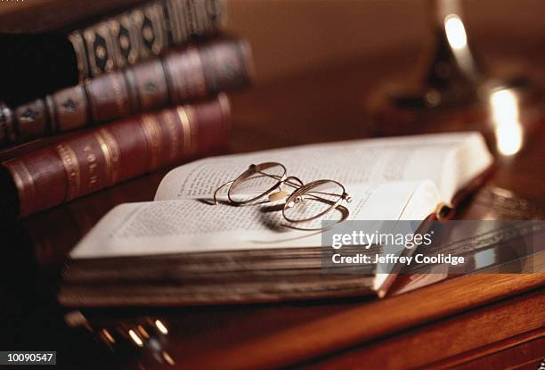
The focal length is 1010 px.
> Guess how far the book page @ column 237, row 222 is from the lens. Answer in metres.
0.703m
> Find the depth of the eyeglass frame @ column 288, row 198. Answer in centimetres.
72.1cm
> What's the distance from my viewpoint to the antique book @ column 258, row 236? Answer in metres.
0.682m
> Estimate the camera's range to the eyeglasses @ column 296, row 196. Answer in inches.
28.5in
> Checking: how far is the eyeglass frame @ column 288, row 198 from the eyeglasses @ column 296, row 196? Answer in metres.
0.007m
